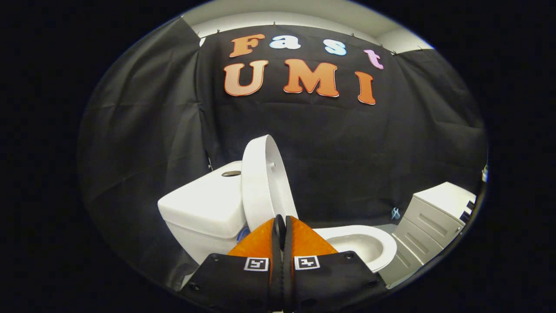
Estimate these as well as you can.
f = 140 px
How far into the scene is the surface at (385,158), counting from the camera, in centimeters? 94.2 centimeters.
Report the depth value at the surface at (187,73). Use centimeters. I'd estimate 67.2 centimeters.
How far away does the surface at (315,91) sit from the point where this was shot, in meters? I'd say 0.819 meters.
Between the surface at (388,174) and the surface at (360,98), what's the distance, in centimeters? It's about 74.7 centimeters.
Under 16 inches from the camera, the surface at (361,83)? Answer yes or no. no
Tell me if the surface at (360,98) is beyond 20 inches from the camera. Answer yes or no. yes
